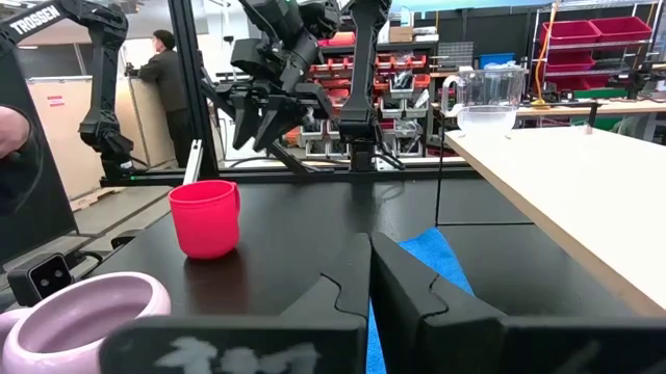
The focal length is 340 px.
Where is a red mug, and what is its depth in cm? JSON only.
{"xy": [200, 218], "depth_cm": 42.9}
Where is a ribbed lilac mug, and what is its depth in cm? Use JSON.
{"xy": [56, 331], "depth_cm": 21.9}
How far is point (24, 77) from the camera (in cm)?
216.9
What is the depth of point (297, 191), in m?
0.70
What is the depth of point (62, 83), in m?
2.86
